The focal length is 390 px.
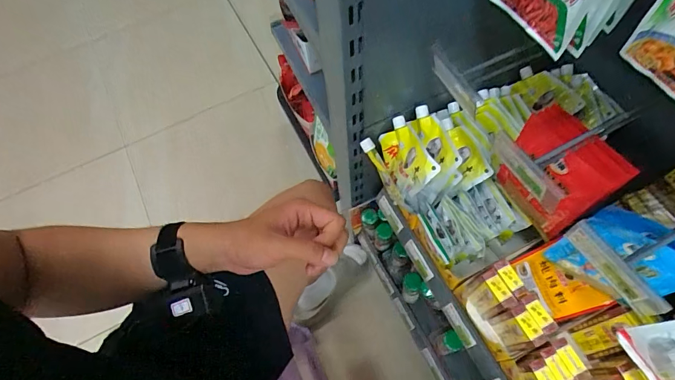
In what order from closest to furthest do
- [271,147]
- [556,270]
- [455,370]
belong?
[556,270] < [455,370] < [271,147]

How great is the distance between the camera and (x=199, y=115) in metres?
1.459

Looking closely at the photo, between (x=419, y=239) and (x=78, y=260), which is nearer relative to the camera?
(x=78, y=260)

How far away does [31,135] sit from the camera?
1.509 metres

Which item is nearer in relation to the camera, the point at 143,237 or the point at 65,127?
the point at 143,237

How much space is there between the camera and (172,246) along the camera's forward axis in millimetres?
399

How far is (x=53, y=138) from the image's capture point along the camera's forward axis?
1.520 meters

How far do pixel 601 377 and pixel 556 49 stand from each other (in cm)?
47.4

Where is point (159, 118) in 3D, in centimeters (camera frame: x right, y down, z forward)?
(-69.6, -28.0, 152.4)

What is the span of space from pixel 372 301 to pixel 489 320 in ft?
1.629

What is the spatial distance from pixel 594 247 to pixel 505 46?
25.1 centimetres

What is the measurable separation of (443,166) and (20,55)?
5.653 feet

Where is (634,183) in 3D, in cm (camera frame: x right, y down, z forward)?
(51.1, -1.1, 67.0)

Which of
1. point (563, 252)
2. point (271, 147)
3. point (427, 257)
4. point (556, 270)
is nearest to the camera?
point (563, 252)

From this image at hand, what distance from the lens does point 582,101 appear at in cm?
66.7

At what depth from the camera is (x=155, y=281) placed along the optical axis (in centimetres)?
41.0

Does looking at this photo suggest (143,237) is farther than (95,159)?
No

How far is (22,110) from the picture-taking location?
4.930 ft

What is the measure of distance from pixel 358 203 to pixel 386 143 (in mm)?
263

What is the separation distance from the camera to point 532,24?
0.412 metres

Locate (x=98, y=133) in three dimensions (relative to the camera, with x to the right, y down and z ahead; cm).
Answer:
(-93.8, -22.2, 152.9)

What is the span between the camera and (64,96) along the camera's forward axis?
5.012 feet

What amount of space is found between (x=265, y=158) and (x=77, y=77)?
0.804 metres
